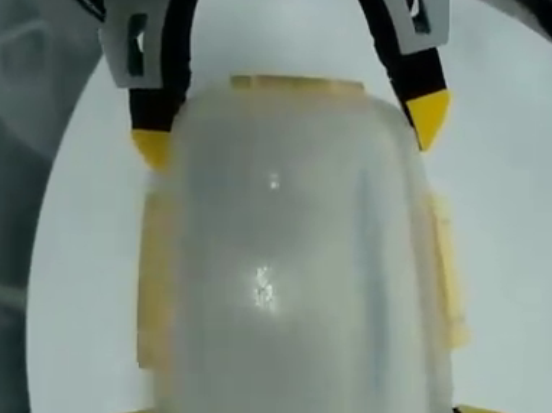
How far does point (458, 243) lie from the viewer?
7.26 inches

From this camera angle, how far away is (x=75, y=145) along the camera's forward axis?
20.0 centimetres

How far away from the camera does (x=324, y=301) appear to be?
0.356 ft

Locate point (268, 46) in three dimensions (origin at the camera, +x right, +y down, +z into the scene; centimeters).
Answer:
(-1.0, -14.5, 24.9)

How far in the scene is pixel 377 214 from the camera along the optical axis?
123 mm

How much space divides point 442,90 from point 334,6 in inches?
10.16

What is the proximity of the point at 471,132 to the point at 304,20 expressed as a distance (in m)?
0.19

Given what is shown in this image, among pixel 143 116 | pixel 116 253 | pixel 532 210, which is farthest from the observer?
pixel 532 210

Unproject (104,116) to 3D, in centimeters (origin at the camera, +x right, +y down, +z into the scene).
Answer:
(-13.6, -7.8, 21.1)

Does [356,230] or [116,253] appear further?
[116,253]

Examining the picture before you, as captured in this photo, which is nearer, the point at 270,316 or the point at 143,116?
the point at 270,316

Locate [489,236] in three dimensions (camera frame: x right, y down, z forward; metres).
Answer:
(0.159, 0.015, 0.189)

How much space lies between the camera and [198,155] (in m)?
0.13

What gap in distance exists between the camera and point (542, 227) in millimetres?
199

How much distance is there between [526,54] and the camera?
1.126 feet

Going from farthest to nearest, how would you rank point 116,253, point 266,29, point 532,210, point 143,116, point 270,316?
point 266,29 → point 532,210 → point 116,253 → point 143,116 → point 270,316

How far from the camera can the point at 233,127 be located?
0.439ft

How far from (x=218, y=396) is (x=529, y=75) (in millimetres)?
523

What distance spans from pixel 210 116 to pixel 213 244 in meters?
0.06

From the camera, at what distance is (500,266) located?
18.0 centimetres

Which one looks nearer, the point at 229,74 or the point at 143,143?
the point at 143,143

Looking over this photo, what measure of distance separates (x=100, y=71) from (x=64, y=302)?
0.21m

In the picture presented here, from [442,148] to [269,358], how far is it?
0.681ft
